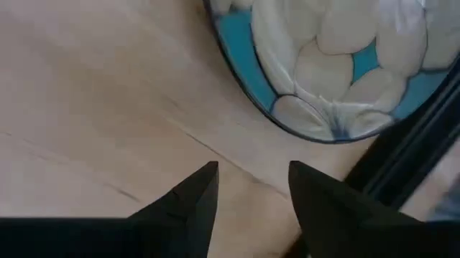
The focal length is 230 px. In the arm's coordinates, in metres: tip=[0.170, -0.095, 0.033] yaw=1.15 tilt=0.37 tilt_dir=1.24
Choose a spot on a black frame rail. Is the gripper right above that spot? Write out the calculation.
Black frame rail: at (413, 143)
Where the gripper would land: (222, 138)
Gap right in the picture ≈ 0.206 m
Gap up in the picture ≈ -0.035 m
Picture right, in the arm's axes = (cos(yaw), sin(yaw)) = (cos(1.15), sin(1.15)) = (0.408, 0.913)
Picture up, in the arm's axes = (-sin(yaw), cos(yaw)) = (-0.913, 0.408)
Move = gap right × picture right + gap up × picture up = 0.206 × (0.408, 0.913) + (-0.035) × (-0.913, 0.408) = (0.116, 0.174) m
New position = tip + move = (0.170, -0.095) + (0.116, 0.174) = (0.286, 0.079) m
Distance to move = √(0.116² + 0.174²) = 0.209 m
Lined up (within 0.02 m)? 0.209 ≥ 0.02, so no
